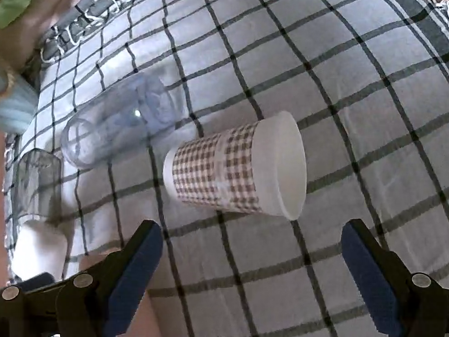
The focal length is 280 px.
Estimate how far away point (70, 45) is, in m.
0.413
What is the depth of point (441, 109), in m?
0.194
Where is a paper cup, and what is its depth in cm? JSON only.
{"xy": [251, 169], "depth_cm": 16.2}
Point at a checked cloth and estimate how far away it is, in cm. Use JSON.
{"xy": [420, 145], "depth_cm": 19.2}
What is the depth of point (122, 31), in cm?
36.8
